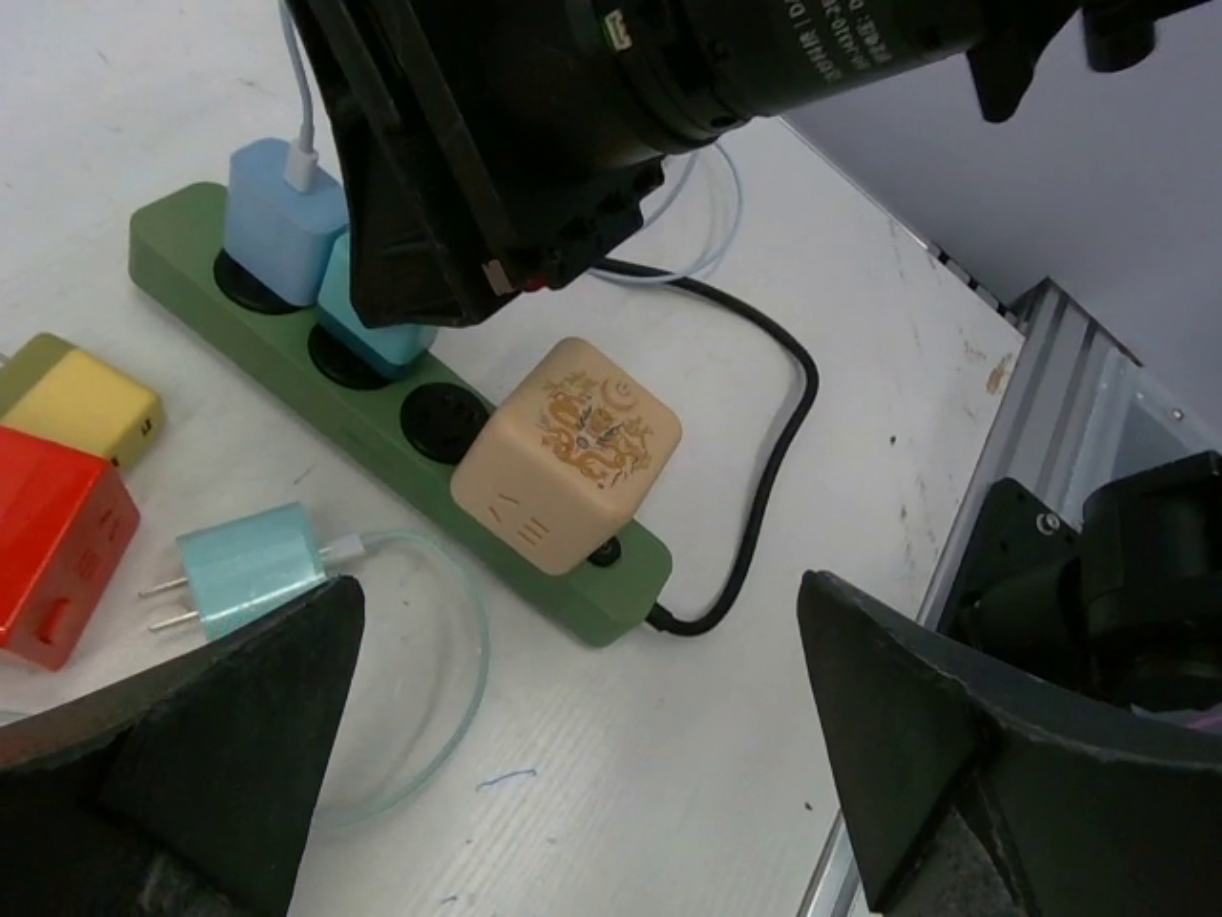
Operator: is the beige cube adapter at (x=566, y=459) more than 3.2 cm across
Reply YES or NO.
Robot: YES
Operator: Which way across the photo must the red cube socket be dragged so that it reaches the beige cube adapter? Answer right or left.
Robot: Right
